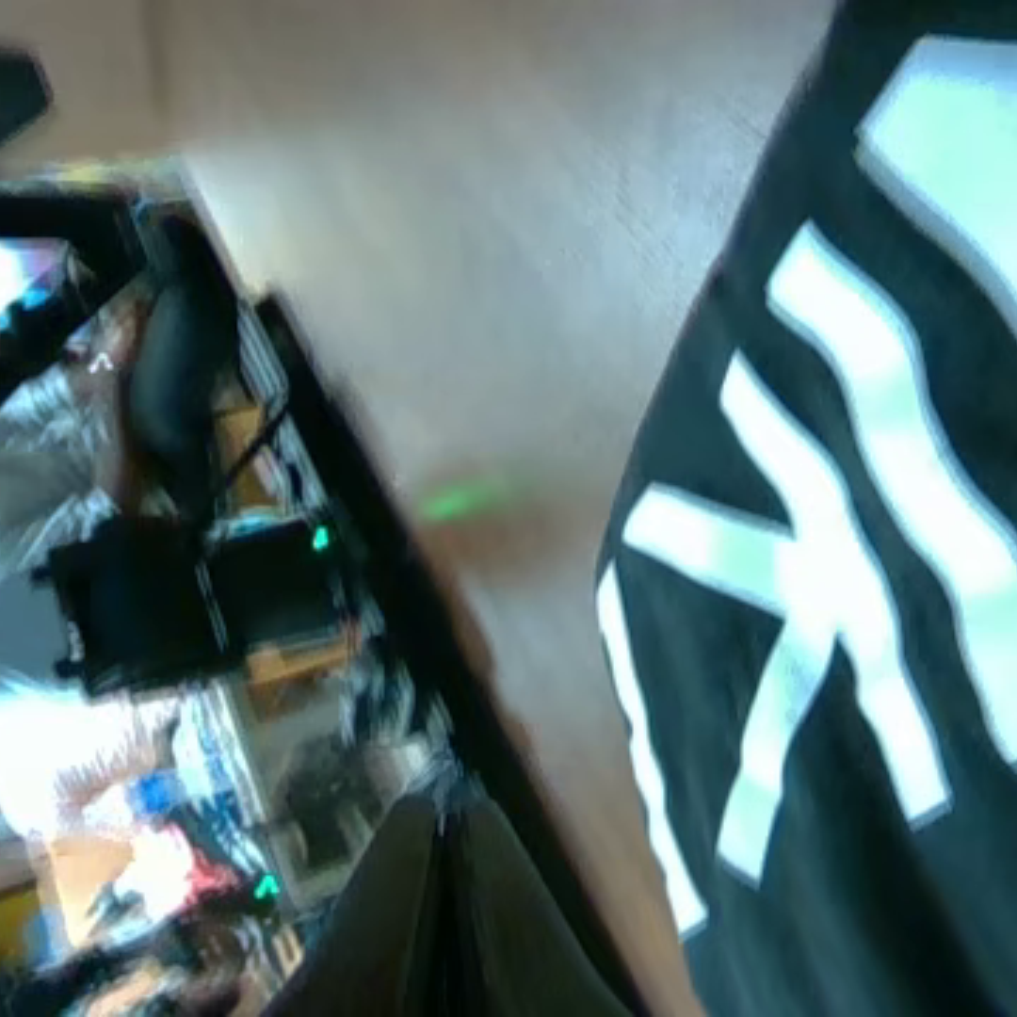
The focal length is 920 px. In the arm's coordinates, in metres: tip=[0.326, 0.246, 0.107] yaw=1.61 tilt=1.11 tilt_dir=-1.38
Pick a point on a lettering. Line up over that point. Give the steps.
Lettering: pixel (961, 538)
Spot straight below the gripper: (1012, 606)
Error right in the image ≈ -0.011 m
Error up in the image ≈ 0.003 m
Image right, in the arm's axes = (cos(yaw), sin(yaw)) = (cos(1.61), sin(1.61)) = (-0.039, 0.999)
Image up, in the arm's axes = (-sin(yaw), cos(yaw)) = (-0.999, -0.039)
Move = error right · image right + error up · image up = -0.011 · (-0.039, 0.999) + 0.003 · (-0.999, -0.039) = (-0.003, -0.011) m
Target = tip + move = (0.326, 0.246) + (-0.003, -0.011) = (0.323, 0.235) m
Length of the move = √((-0.003)² + (-0.011)²) = 0.011 m
Lined up already (within 0.02 m)? 0.011 < 0.02, so yes
